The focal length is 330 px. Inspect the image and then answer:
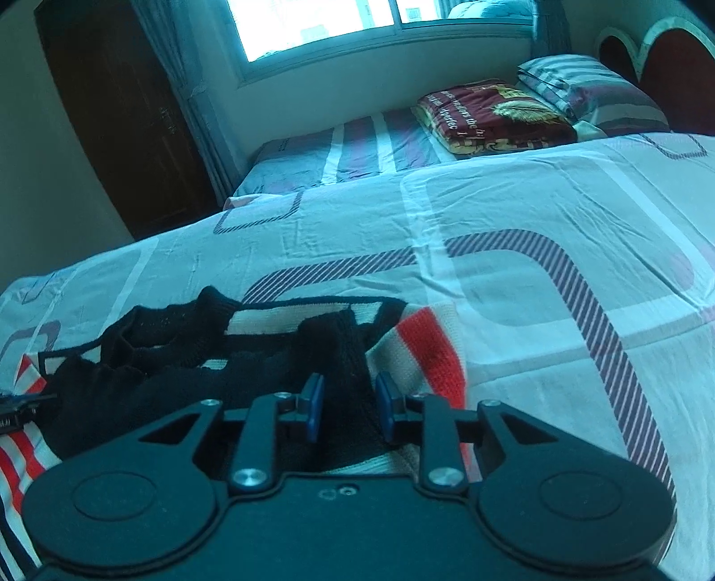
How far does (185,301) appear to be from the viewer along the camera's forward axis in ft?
0.924

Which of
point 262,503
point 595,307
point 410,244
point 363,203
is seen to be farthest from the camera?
point 363,203

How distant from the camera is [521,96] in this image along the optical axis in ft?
3.227

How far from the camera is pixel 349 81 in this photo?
4.594 feet

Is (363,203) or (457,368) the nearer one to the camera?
(457,368)

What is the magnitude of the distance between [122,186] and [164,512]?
242.3 cm

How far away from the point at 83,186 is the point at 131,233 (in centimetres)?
54.1

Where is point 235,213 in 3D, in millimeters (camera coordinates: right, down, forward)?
(-141, -110, 378)

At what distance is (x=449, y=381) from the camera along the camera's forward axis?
0.454ft

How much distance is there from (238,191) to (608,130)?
1.401 metres

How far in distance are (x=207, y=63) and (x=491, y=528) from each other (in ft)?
6.265

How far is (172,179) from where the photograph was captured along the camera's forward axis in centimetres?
174.0

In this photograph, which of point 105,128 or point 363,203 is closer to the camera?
point 363,203

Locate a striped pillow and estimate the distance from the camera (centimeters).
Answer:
(590, 90), 76.7 centimeters

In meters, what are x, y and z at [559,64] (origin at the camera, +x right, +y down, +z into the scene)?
(0.897, -1.037, 0.940)

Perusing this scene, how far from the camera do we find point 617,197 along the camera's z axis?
0.230 metres

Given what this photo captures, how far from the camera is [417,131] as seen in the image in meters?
1.239

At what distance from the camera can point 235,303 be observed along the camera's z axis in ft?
0.808
